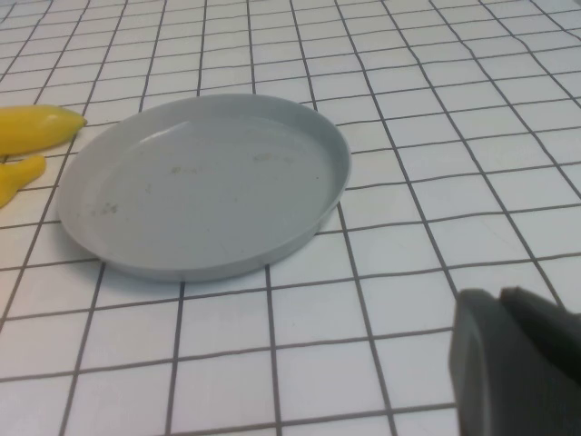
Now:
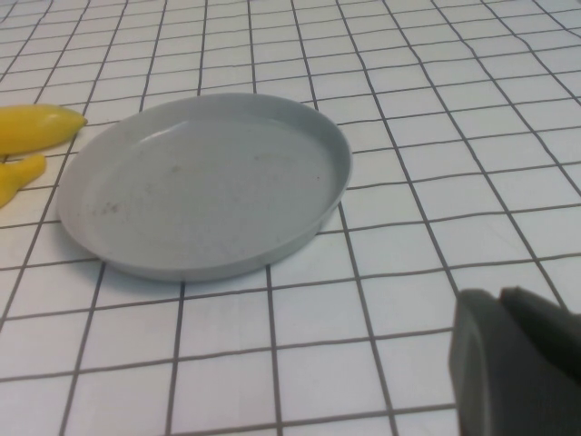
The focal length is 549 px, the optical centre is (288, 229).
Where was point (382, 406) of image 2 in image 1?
[381, 405]
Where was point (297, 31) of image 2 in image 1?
[296, 32]
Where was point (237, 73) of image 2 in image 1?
[236, 73]
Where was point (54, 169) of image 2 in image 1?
[54, 169]
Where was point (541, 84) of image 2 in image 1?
[539, 84]
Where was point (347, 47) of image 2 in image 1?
[346, 48]
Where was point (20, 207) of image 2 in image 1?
[20, 208]
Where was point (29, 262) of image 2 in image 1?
[29, 263]
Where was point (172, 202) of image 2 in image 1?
[172, 202]
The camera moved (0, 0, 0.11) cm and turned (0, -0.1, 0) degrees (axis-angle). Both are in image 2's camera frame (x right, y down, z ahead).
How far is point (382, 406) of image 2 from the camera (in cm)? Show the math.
Same point in image 1: (381, 405)
Lens distortion: small
With the camera's turn undone = (381, 405) rotated by (0, 0.1, 0) degrees = (382, 405)
Disparity in y = 405 − 406 = -1 px, too small to triangulate
Depth ≈ 24.2 cm
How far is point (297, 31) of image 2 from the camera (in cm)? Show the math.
Same point in image 1: (296, 32)
Lens distortion: small
With the camera's turn undone = (296, 32) rotated by (0, 0.1, 0) degrees = (297, 32)
Disparity in y = 32 − 31 = 1 px, too small to triangulate
Depth ≈ 56.2 cm
